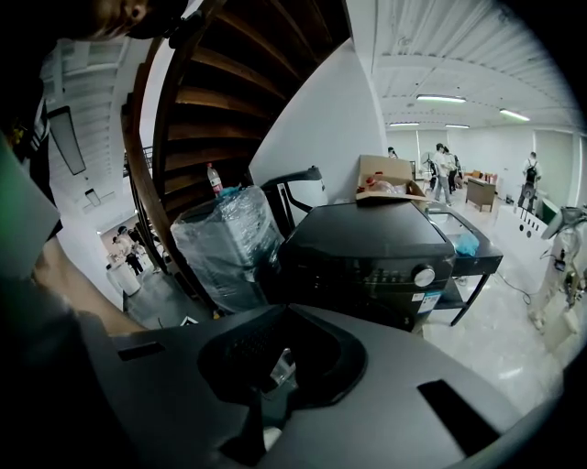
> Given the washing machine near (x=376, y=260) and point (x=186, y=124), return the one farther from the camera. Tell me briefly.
Looks like point (x=186, y=124).
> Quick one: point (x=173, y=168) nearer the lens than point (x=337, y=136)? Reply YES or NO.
YES
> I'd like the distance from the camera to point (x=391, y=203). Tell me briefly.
Close to 64.2 centimetres.
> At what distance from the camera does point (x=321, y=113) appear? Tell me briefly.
118.9 centimetres, roughly.
